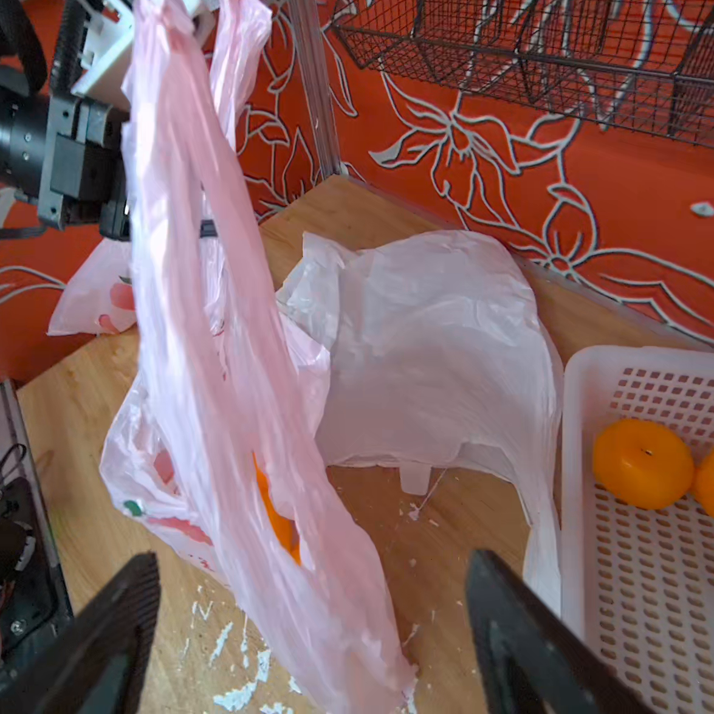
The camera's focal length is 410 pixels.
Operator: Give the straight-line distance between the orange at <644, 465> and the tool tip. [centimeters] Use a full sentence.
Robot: The straight-line distance between the gripper tips and the orange at <644, 465> is 40.2 cm.
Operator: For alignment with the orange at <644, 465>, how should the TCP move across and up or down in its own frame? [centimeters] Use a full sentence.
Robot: The alignment correction needed for the orange at <644, 465> in the gripper's frame is 29.2 cm to the right and 16.7 cm down.
